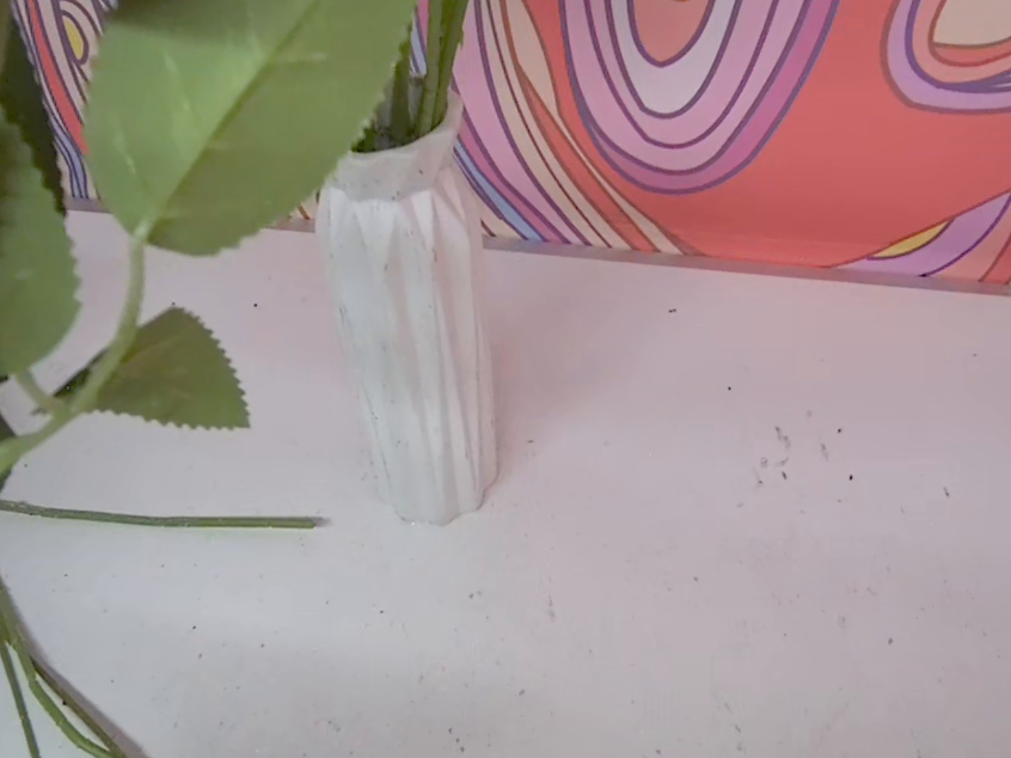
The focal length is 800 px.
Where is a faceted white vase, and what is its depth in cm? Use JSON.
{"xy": [400, 239], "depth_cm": 36.8}
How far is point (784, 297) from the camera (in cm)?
61.9
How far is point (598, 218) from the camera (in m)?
0.679
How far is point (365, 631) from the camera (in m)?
0.472
